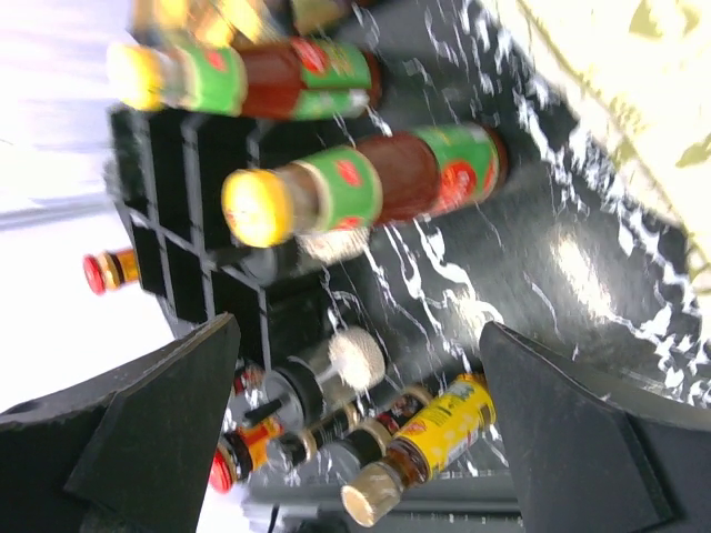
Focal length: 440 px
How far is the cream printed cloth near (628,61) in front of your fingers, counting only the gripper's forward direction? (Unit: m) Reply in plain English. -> It's 0.120m.
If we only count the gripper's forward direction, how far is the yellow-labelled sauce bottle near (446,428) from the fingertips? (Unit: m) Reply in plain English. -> Roughly 0.032m.
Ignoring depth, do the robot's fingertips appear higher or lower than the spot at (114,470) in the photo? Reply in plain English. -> In the photo, the robot's fingertips appear higher than the spot at (114,470).
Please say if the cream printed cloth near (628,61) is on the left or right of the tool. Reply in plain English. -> Right, I think.
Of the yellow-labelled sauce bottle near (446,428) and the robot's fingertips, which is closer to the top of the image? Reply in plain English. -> The robot's fingertips are nearer the top of the image than the yellow-labelled sauce bottle near (446,428).
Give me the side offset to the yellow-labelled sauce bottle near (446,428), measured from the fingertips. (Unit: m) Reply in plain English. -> 0.063m right.
